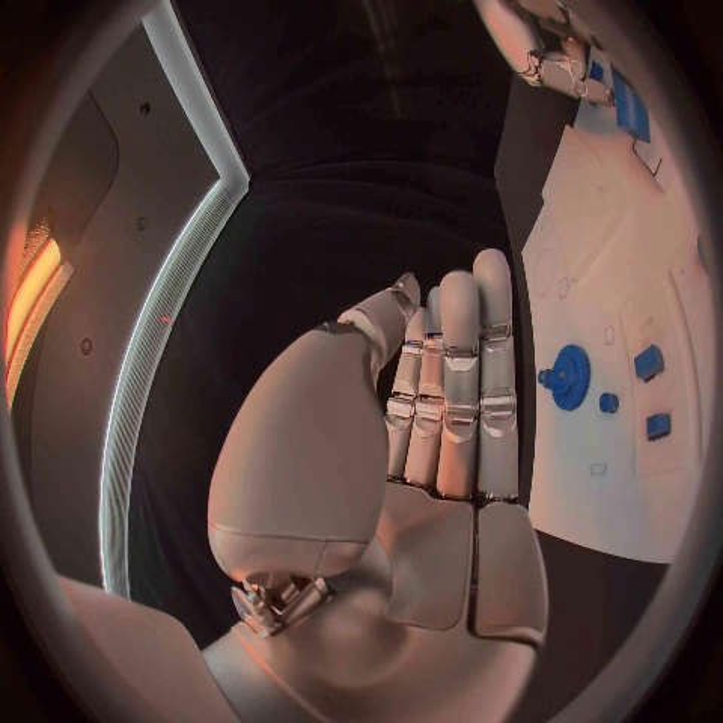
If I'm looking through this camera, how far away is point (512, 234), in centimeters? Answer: The depth is 36.0cm.
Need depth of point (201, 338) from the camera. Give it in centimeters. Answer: It's about 93.4cm away.
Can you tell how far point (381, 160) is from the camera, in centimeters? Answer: Roughly 89.8cm from the viewpoint.
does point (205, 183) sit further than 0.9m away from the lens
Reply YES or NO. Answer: YES
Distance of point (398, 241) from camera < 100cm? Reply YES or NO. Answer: YES
